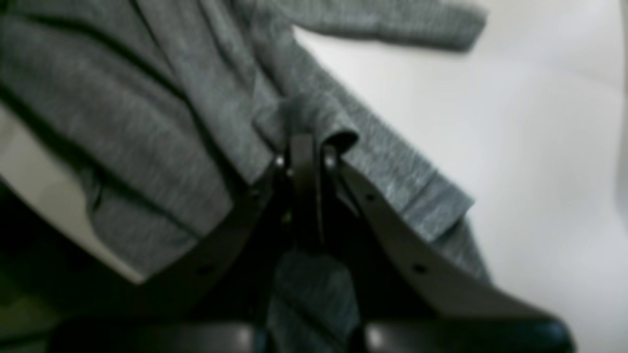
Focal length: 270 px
Q: distance from camera to pixel (608, 243)?
[A] 22.1 cm
[B] 14.9 cm
A: A
Q: distance from camera to pixel (201, 167)?
[A] 11.5 cm
[B] 18.8 cm
[C] 30.7 cm
[D] 50.2 cm
A: B
Q: distance from camera to pixel (214, 117)?
[A] 52.9 cm
[B] 31.5 cm
[C] 18.7 cm
A: C
Q: distance from camera to pixel (121, 170)?
[A] 9.6 cm
[B] 2.6 cm
[C] 18.3 cm
[D] 5.0 cm
A: C
